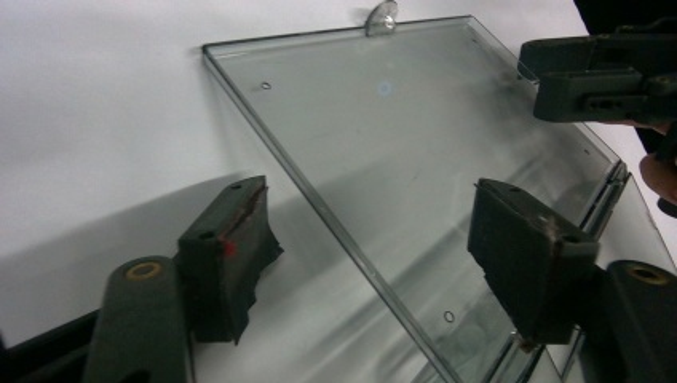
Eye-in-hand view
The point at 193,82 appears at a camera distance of 107 millimetres.
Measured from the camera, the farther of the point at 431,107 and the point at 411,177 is the point at 431,107.
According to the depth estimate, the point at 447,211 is 160 millimetres from the camera.
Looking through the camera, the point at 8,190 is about 76 millimetres away.
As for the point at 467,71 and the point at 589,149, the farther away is the point at 589,149.
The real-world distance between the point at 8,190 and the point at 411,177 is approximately 130 millimetres.
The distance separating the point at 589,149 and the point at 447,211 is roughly 213 millimetres.
